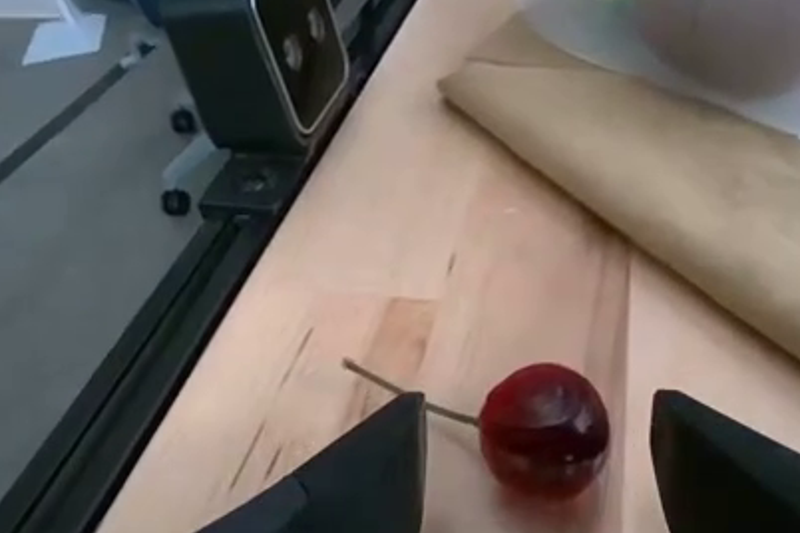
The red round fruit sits 2 mm from the gripper's fingertips.
